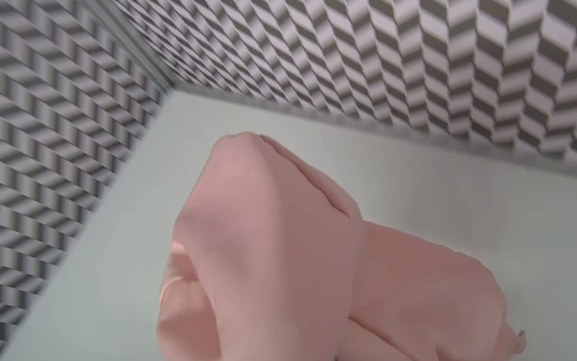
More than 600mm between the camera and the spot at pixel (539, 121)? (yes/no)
No.
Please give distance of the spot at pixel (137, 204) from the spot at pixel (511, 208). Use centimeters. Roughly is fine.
I get 54cm.
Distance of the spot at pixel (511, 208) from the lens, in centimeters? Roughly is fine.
It's 39cm away.
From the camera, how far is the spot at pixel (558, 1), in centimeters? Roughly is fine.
It's roughly 27cm from the lens.
